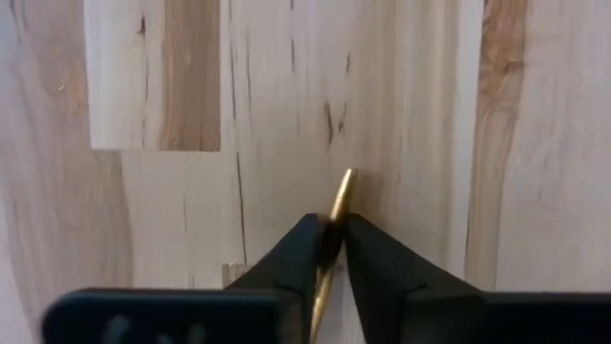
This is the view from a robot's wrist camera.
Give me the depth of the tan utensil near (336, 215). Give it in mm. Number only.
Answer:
89
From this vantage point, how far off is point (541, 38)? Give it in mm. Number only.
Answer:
85
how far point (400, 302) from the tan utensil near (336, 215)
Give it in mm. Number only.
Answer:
33
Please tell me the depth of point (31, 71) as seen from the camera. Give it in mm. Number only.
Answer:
83
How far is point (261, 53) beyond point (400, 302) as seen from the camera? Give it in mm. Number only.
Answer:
23
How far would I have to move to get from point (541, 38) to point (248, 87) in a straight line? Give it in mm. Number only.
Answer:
82
